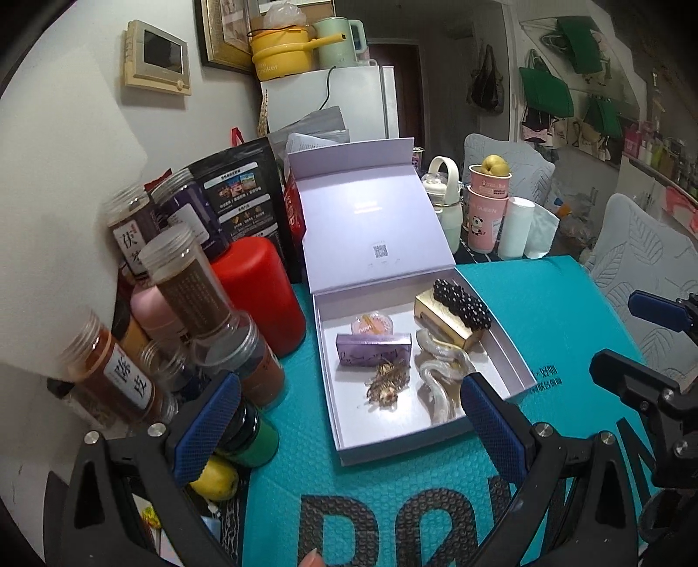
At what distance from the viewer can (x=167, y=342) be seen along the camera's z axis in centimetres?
24.6

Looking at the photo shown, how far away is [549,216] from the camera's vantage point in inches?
15.76

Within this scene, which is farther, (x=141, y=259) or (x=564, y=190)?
(x=564, y=190)

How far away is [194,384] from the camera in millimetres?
250

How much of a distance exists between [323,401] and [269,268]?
0.17 m

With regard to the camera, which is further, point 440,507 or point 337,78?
point 337,78

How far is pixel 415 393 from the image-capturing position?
0.989ft

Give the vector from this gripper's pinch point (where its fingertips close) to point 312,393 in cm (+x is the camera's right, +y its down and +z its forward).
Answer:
(-4.5, 8.9, 18.9)

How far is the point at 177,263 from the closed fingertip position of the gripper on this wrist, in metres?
0.17

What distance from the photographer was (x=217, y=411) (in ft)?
0.28

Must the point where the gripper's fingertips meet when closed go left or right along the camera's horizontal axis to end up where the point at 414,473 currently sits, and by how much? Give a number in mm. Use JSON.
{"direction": "right", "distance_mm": 69}

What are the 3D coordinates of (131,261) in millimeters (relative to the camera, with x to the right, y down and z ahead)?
(-240, -38, 223)

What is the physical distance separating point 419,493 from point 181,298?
0.30 metres

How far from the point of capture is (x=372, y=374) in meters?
0.33

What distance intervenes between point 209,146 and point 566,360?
88.0 cm

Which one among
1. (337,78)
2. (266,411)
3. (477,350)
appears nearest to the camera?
(266,411)

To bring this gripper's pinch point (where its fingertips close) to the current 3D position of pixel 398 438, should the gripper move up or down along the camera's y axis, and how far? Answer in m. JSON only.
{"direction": "down", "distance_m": 0.094}

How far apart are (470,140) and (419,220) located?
65.7cm

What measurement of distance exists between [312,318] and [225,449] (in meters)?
0.24

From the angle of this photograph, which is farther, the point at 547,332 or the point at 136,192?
the point at 547,332

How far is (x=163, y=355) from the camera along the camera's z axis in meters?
0.23

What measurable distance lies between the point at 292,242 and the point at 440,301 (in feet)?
0.83

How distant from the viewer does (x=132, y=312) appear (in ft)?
0.79

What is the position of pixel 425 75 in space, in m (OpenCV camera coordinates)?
(1.040, -2.937, 2.563)

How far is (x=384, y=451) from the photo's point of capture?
9.15 inches

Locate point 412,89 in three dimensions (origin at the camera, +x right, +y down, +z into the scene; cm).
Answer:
(88.7, -283.7, 280.6)

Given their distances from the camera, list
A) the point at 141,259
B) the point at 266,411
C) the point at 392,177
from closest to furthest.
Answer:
the point at 141,259 < the point at 266,411 < the point at 392,177
